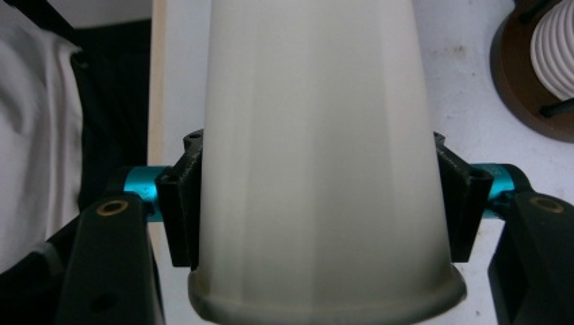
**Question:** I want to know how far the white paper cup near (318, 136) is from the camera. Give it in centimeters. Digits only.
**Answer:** 7

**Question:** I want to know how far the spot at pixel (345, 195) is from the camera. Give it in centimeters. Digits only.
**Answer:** 6

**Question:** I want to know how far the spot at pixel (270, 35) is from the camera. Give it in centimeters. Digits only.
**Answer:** 7

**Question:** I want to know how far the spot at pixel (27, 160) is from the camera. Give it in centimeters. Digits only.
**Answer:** 26

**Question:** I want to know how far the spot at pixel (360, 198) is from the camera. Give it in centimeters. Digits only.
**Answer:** 6

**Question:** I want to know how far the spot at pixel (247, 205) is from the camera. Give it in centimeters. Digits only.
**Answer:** 7

